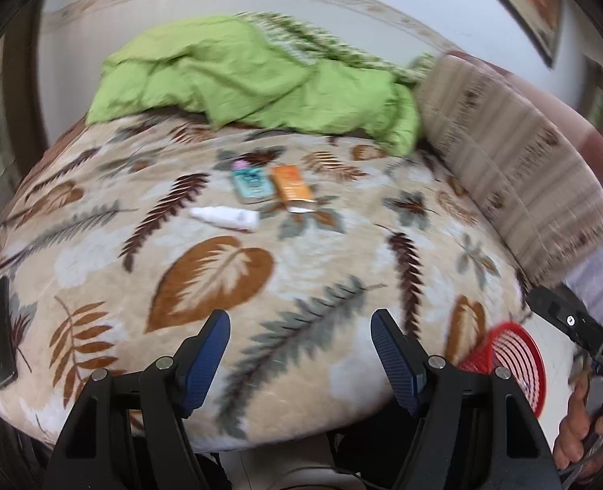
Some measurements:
Question: The surface at x=170, y=147: more than 0.2m from the lens or not?
Answer: yes

Question: distance from camera to the surface at x=405, y=71? A rough figure will do.
Answer: about 0.69m

Question: How much distance separates the camera from the surface at x=97, y=213? A rough figure will do.
Answer: about 0.29m

Question: Looking at this photo, is the surface at x=255, y=445 farther from the camera than the surface at x=312, y=251?
Answer: no

